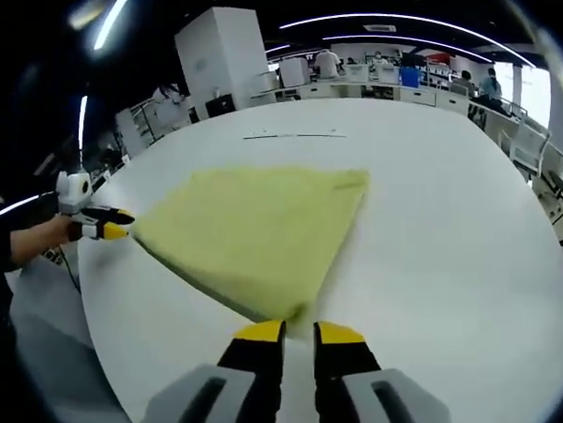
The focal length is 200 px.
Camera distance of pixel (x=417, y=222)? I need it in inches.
6.4 inches.
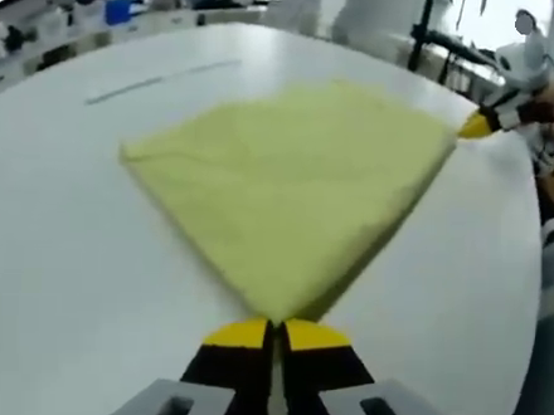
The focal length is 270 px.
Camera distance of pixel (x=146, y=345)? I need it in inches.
4.5 inches.
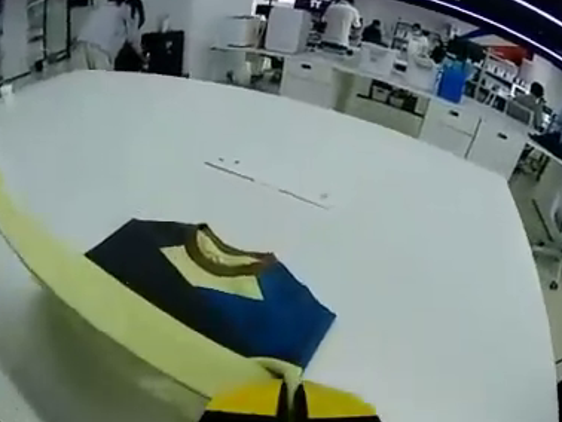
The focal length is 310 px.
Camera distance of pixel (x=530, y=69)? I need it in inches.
137.1 inches.
